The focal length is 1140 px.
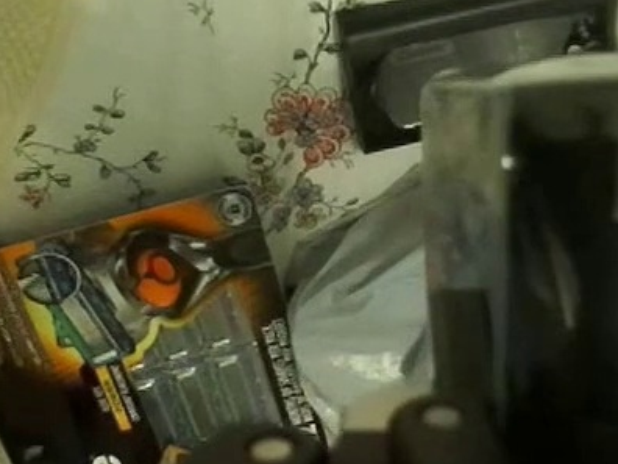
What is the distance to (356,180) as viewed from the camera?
0.487 metres

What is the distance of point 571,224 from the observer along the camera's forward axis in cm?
13.2

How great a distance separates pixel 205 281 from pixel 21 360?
0.083 meters

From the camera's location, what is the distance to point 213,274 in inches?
18.64

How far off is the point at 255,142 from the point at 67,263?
8.8cm

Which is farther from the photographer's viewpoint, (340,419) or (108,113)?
(340,419)

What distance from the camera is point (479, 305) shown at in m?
0.143

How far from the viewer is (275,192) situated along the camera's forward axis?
0.479 metres

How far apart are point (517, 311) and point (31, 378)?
384 mm

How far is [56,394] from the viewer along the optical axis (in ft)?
1.621

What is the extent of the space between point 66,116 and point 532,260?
0.343 meters

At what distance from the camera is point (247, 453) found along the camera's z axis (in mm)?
117

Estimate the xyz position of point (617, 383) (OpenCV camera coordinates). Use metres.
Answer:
(0.036, 0.018, 0.132)

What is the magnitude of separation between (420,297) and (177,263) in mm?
100

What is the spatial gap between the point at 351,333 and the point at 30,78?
0.522ft

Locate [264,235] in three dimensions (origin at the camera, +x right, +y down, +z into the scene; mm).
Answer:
(-17, 1, 467)

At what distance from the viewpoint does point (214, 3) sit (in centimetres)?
43.4

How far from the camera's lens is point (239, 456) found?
0.116 meters

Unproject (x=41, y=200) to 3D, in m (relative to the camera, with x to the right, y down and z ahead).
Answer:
(-0.106, -0.013, 0.469)
